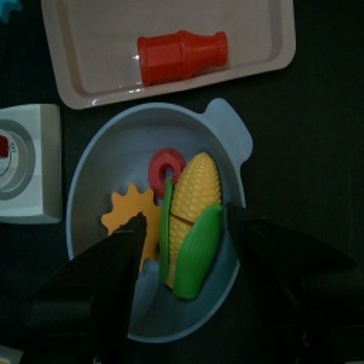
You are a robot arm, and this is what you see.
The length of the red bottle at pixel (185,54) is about 0.08m.
